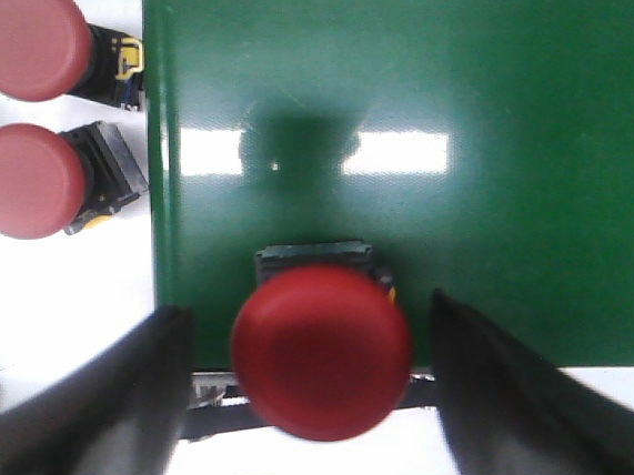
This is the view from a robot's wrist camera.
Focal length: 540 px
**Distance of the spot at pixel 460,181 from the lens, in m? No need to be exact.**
0.18 metres

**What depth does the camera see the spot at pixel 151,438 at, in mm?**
95 millimetres

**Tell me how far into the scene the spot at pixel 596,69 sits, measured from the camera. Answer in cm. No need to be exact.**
18 centimetres

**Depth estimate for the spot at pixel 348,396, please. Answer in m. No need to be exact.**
0.13 metres

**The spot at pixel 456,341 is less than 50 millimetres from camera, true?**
no

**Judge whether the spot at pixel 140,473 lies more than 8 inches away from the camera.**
no

